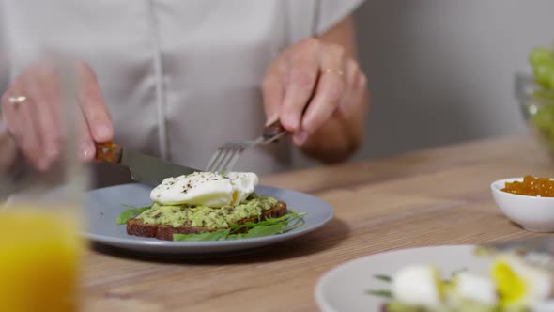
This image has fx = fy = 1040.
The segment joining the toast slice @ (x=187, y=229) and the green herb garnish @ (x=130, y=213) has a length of 81 millimetres.
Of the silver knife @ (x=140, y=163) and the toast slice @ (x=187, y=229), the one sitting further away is the silver knife.
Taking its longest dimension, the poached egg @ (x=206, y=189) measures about 86 millimetres.
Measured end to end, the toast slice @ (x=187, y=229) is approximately 125 millimetres.
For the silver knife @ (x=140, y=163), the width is 25 millimetres.
